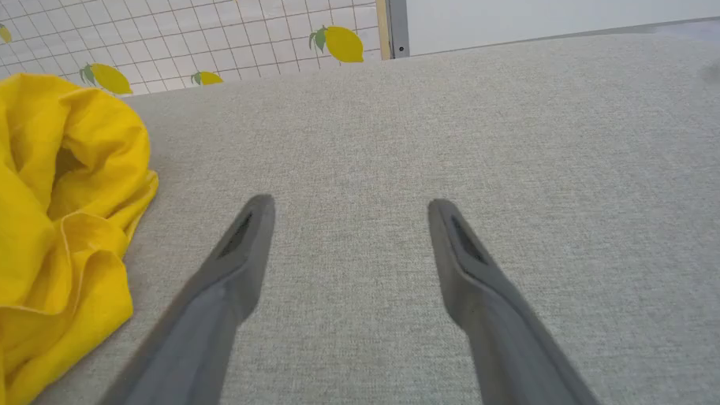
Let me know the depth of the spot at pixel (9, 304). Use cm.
Approximately 14.7 cm.
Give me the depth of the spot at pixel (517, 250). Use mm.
Approximately 184 mm.
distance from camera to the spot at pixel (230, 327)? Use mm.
Approximately 76 mm.
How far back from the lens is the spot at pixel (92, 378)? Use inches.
Approximately 6.5 in.
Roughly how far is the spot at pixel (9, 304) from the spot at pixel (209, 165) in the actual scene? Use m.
Approximately 0.140 m.
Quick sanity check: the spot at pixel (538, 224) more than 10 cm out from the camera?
Yes.
